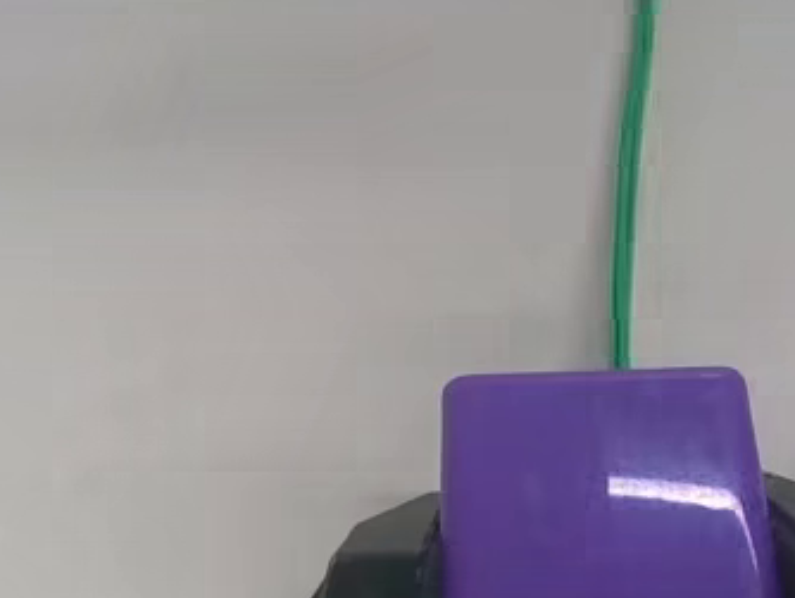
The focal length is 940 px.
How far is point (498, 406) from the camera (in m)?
0.09
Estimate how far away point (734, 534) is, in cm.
7.6
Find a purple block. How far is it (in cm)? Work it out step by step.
Location: (610, 563)
Endpoints: (443, 576), (771, 563)
Span in pixels = sqrt((771 - 443)^2 + (576 - 563)^2) = 328 px
Actual span: about 2.7 cm
Distance = focal length * actual span / span in pixels = 940 * 2.7 / 328 = 7.7 cm
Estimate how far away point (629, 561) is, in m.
0.08
